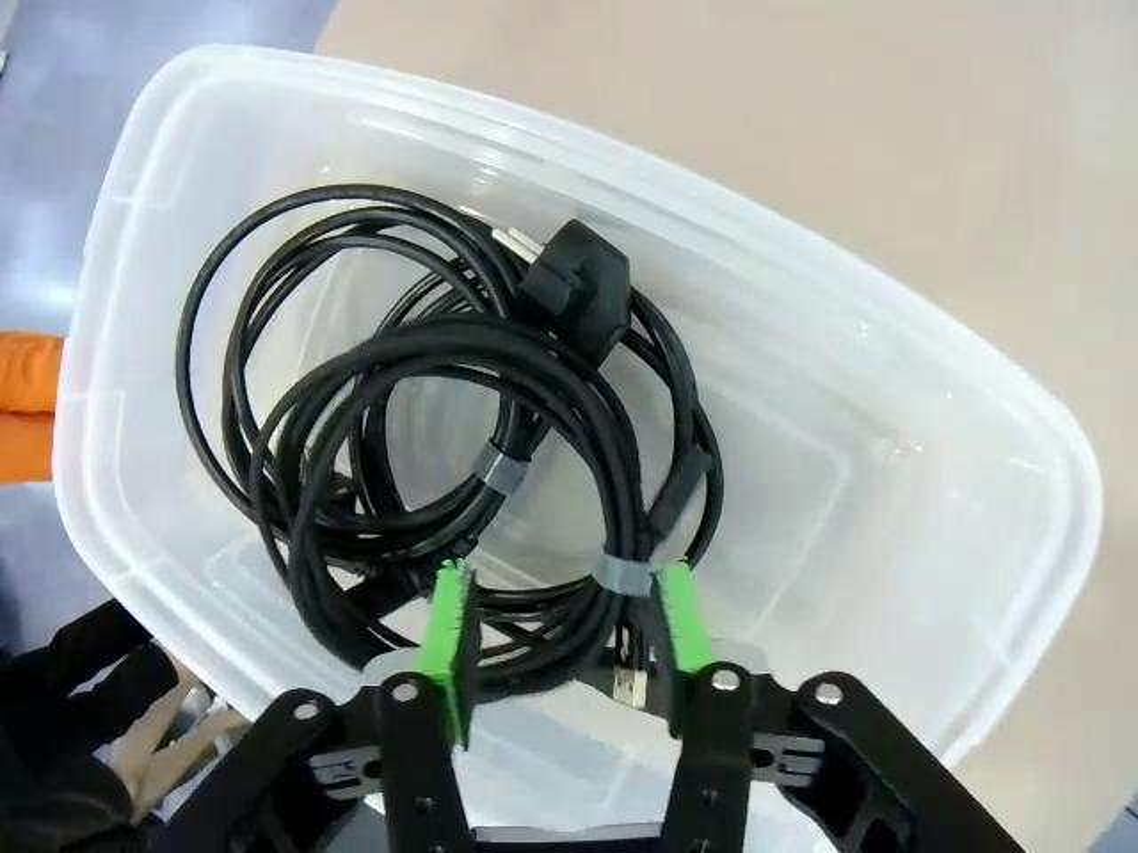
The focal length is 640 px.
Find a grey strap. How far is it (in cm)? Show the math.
Pixel: (504, 471)
Edges: (477, 458), (522, 482)
Size in pixels = sqrt((522 - 477)^2 + (482 - 458)^2) = 51 px
Actual size ≈ 1.8 cm
Depth = focal length * actual size / size in pixels = 640 * 1.8 / 51 = 22.6 cm
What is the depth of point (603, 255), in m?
0.197
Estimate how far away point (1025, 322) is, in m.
0.217
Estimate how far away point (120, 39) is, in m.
1.314
